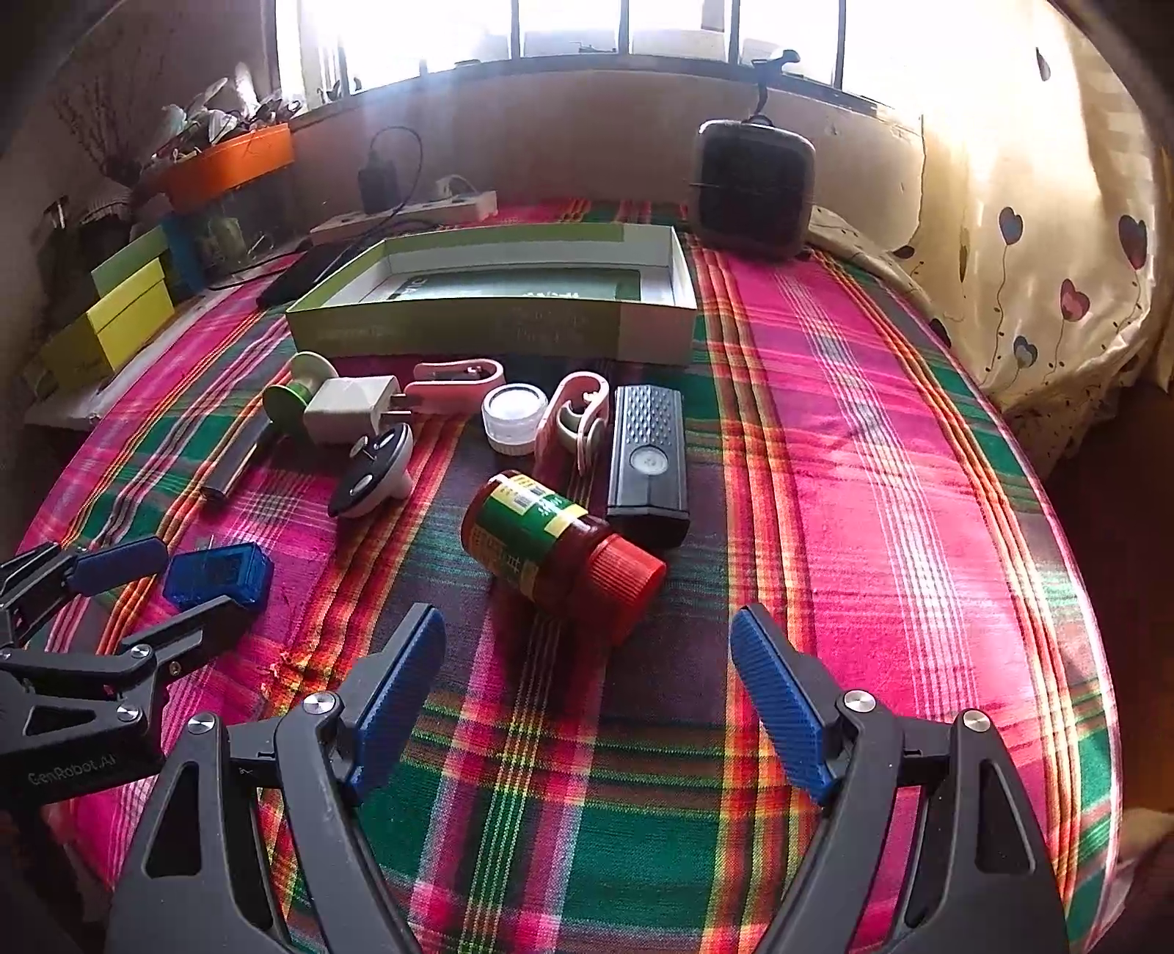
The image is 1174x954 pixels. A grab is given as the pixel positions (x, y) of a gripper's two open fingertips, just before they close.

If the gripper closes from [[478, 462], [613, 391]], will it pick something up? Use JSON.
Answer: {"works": true}

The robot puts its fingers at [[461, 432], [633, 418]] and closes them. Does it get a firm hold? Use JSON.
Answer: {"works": false, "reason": "blocked"}

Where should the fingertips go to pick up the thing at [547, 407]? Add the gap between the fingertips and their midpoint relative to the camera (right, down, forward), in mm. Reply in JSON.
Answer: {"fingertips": [[457, 466], [632, 390]], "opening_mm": 88, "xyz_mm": [-14, -29, 191]}

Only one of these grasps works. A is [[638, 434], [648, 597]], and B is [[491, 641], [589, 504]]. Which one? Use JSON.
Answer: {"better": "B", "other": "finger_hits_object"}

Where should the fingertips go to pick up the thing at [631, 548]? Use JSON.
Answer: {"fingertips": [[533, 680], [564, 483]]}

